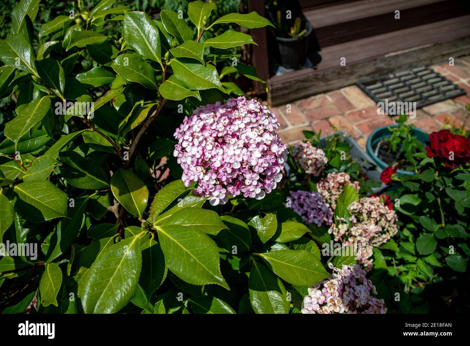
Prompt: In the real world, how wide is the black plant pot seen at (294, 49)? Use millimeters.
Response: 227 millimeters

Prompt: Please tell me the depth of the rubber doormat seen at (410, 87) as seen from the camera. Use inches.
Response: 76.0 inches

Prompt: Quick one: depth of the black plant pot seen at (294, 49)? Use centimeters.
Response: 184.0 centimeters

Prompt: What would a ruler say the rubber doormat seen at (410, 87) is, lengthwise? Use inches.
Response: 20.4 inches

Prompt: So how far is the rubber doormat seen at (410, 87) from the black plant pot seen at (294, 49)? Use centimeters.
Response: 59.1 centimeters

